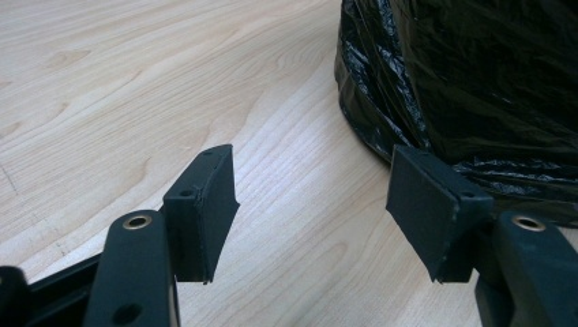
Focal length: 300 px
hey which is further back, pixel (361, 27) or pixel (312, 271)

Pixel (361, 27).

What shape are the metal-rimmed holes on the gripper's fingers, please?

Round, like small rings

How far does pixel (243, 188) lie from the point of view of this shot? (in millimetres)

191 mm.

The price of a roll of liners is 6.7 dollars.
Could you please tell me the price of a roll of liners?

6.7 dollars

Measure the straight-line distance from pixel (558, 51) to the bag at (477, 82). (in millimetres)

27 mm.

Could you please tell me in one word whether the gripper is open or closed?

Open

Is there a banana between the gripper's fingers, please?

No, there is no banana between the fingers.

